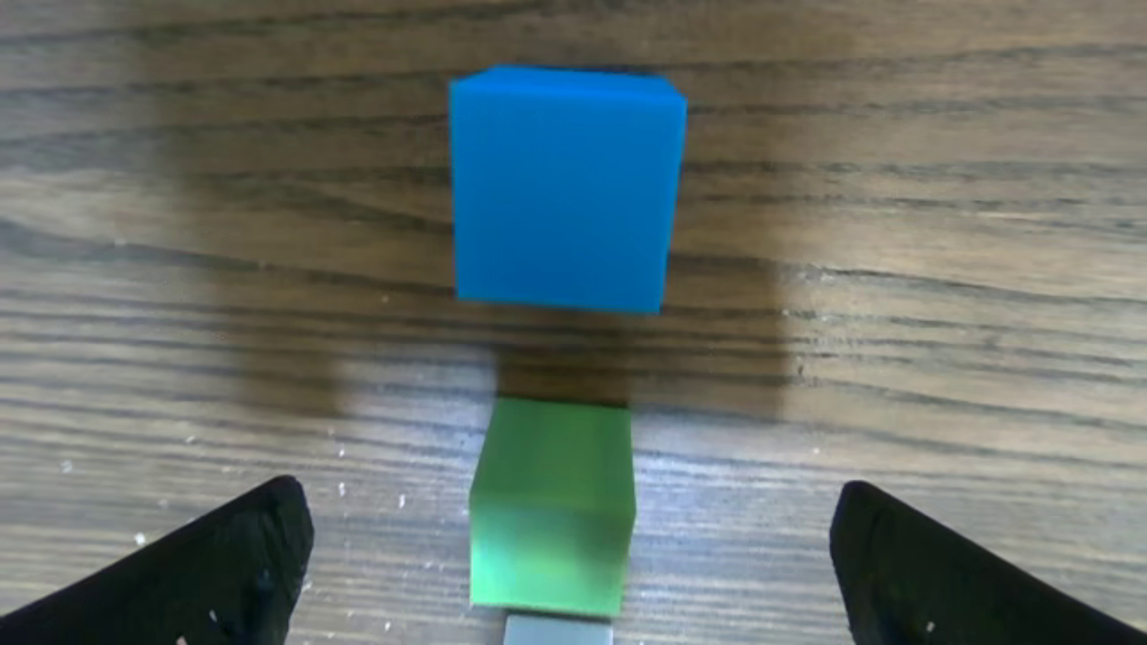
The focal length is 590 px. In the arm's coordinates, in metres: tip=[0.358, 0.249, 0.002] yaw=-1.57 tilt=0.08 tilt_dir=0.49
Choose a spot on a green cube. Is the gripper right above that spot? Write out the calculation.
Green cube: at (551, 493)
Going straight down, the gripper lands at: (572, 508)
Offset right in the image ≈ -0.003 m
Offset up in the image ≈ 0.007 m
Image right, in the arm's axes = (cos(yaw), sin(yaw)) = (cos(-1.57), sin(-1.57)) = (0.001, -1.000)
Image up, in the arm's axes = (-sin(yaw), cos(yaw)) = (1.000, 0.001)
Move = offset right * image right + offset up * image up = -0.003 * (0.001, -1.000) + 0.007 * (1.000, 0.001) = (0.007, 0.003) m
Target = tip + move = (0.358, 0.249) + (0.007, 0.003) = (0.365, 0.252) m
Distance to move = sqrt(0.007^2 + 0.003^2) = 0.008 m
Lined up (within 0.02 m)? 0.008 < 0.02, so yes
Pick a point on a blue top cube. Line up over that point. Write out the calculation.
Blue top cube: at (567, 137)
Going straight down, the gripper lands at: (572, 508)
Offset right in the image ≈ -0.001 m
Offset up in the image ≈ 0.061 m
Image right, in the arm's axes = (cos(yaw), sin(yaw)) = (cos(-1.57), sin(-1.57)) = (0.001, -1.000)
Image up, in the arm's axes = (-sin(yaw), cos(yaw)) = (1.000, 0.001)
Move = offset right * image right + offset up * image up = -0.001 * (0.001, -1.000) + 0.061 * (1.000, 0.001) = (0.061, 0.001) m
Target = tip + move = (0.358, 0.249) + (0.061, 0.001) = (0.419, 0.250) m
Distance to move = sqrt(0.061^2 + 0.001^2) = 0.061 m
Lined up to begin with (within 0.02 m)? 0.061 >= 0.02, so no
